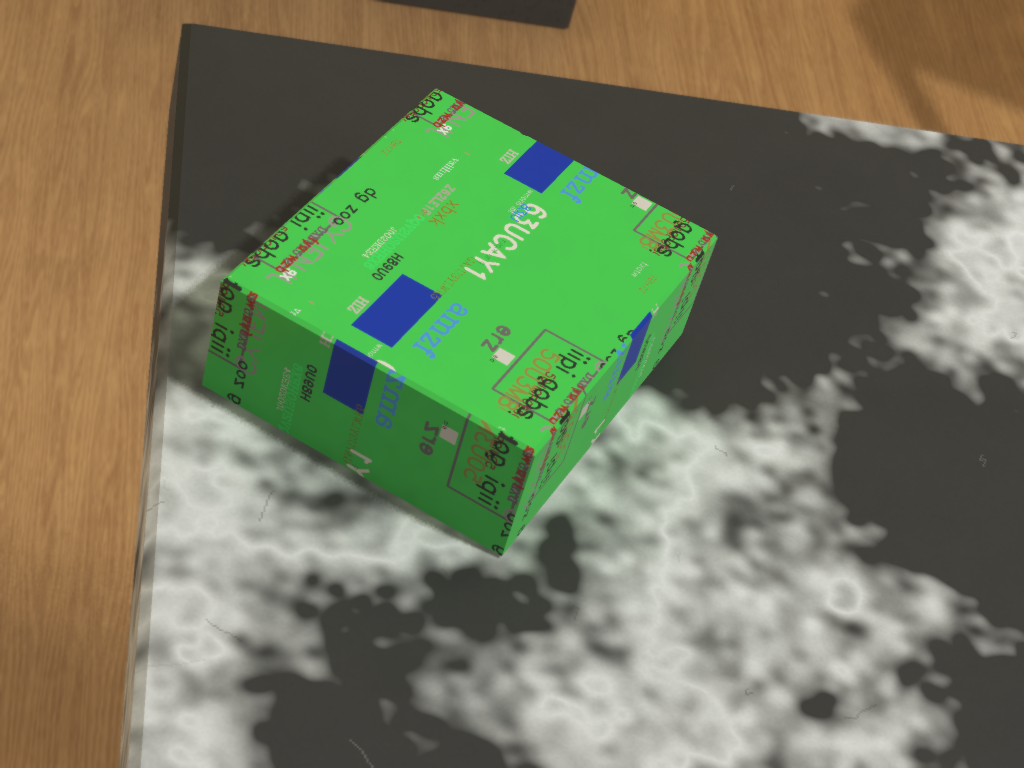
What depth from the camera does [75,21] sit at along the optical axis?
6.697 ft

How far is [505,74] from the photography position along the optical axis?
0.552 m

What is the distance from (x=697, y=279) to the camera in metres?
0.482

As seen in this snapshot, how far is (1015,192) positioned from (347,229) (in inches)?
7.51

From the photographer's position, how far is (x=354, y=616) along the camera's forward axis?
1.388 feet

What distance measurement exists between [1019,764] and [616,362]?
10.7 cm

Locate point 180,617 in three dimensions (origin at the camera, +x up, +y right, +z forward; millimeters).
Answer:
(-42, -59, 414)

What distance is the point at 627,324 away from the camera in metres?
0.452

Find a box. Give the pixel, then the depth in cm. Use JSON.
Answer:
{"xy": [457, 316], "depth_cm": 44.3}

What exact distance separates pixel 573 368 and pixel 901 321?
0.361ft

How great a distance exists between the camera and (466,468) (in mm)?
432

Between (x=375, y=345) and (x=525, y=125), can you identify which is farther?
(x=525, y=125)

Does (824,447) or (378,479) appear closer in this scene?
(378,479)

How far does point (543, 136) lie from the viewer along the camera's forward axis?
53.8 centimetres

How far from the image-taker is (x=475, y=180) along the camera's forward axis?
18.63 inches

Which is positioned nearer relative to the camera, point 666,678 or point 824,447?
point 666,678

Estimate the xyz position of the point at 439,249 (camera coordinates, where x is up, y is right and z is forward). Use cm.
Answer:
(2.6, -1.4, 45.5)

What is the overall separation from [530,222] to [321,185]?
6.2 cm
